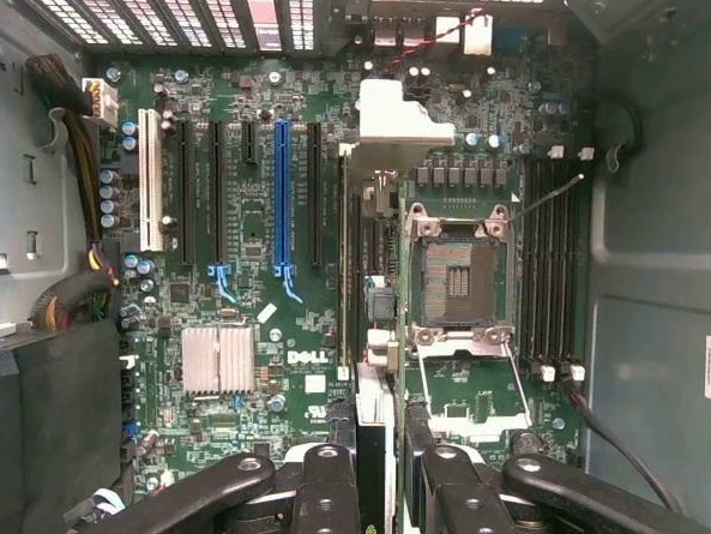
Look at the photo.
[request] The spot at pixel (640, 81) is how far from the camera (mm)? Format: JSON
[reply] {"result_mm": 279}
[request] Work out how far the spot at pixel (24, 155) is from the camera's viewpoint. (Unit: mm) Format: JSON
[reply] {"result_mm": 234}
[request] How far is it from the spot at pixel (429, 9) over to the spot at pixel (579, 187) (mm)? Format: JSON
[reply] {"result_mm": 152}
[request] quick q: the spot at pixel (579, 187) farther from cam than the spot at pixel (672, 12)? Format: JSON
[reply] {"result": true}
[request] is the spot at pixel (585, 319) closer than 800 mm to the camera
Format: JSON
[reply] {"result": true}
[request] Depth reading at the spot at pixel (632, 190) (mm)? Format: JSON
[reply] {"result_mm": 289}
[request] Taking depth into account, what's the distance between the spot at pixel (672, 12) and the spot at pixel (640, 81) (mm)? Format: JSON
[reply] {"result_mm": 53}
